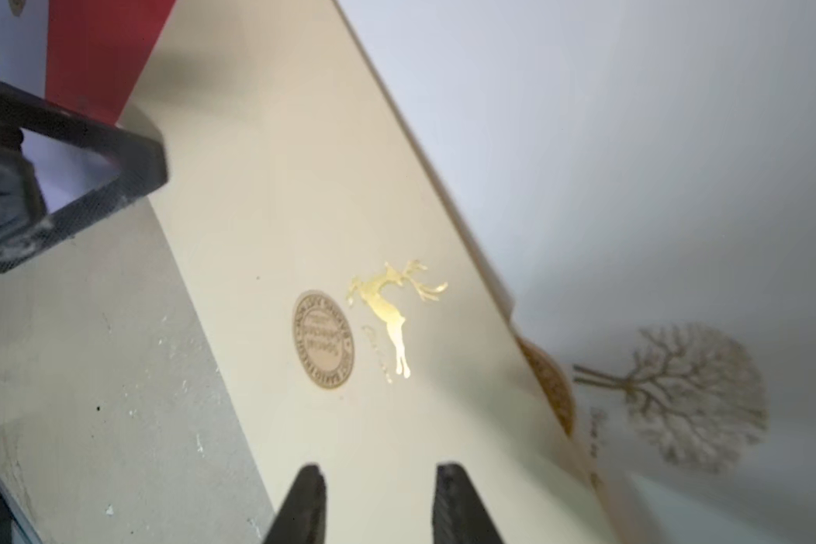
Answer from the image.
- Ranked by vertical place in the image, with rank 1 nearest the top edge, which of the gold deer or the cream envelope has the lower-numbered rank?
(A) the gold deer
(B) the cream envelope
- (B) the cream envelope
- In the OpenGL convention, where the camera looks down the negative z axis, which object has a z value nearer to zero, the white card @ column 608, row 71 or the round brown seal?
(A) the round brown seal
(B) the white card
- (B) the white card
- If you ran a tape measure from the lens to each object, which of the white card @ column 608, row 71 or the round brown seal would give the smaller reading?
(A) the round brown seal
(B) the white card
- (B) the white card
- Would turning the camera left swing it away from or toward the white card @ column 608, row 71?
(A) toward
(B) away from
- (B) away from
- If the arm picks up objects in order from the left of the image to the right, which does it grab first, the round brown seal or the white card @ column 608, row 71?
(A) the round brown seal
(B) the white card
- (A) the round brown seal
